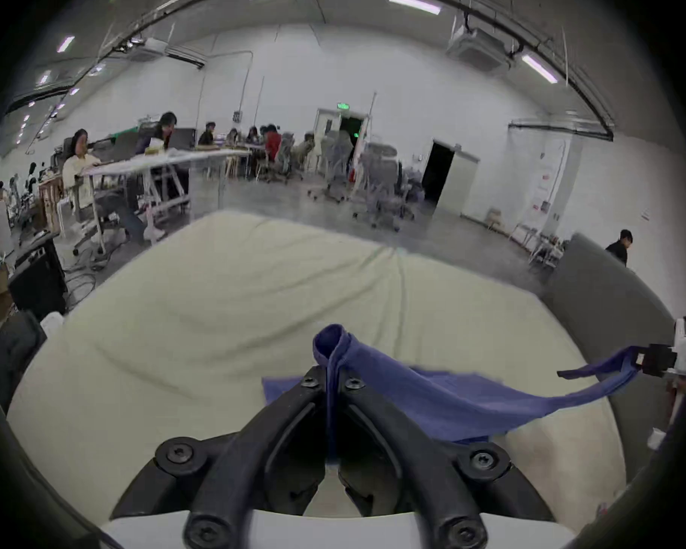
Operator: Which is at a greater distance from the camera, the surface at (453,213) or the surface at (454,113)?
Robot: the surface at (453,213)
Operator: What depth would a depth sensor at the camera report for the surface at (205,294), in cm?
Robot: 46cm
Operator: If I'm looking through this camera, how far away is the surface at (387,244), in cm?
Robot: 243cm
